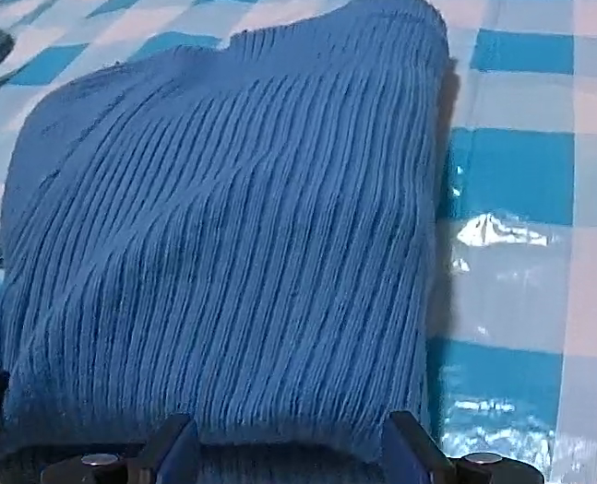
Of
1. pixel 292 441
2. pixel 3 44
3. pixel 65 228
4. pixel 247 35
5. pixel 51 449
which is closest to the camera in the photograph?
pixel 292 441

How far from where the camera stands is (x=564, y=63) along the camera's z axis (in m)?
0.338

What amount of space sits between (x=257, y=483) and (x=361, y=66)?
167 millimetres

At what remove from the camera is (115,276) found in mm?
211

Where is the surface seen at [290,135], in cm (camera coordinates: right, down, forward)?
(-0.3, -3.7, 23.8)

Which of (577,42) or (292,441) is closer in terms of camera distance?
(292,441)

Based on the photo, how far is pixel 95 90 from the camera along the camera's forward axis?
321mm

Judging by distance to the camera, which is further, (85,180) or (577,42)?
(577,42)

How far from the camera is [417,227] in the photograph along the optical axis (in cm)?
21.5

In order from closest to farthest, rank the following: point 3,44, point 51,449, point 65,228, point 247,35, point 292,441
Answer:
point 292,441, point 51,449, point 65,228, point 247,35, point 3,44

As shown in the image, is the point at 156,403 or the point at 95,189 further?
the point at 95,189

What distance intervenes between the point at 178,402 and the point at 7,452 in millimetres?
73

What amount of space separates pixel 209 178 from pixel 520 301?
0.116 metres

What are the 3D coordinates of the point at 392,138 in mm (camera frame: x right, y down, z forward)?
(33, -36, 237)

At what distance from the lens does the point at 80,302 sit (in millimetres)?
208

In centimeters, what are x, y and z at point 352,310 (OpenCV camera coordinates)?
(1.5, 1.9, 19.5)

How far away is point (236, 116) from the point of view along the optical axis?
25.5 centimetres

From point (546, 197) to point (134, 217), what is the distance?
0.522ft

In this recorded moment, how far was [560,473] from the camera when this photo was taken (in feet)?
0.596

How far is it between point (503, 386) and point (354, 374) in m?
0.058

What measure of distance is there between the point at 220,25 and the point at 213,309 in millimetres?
312

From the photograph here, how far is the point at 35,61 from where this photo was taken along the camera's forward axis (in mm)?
487

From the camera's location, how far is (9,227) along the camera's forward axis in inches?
10.35
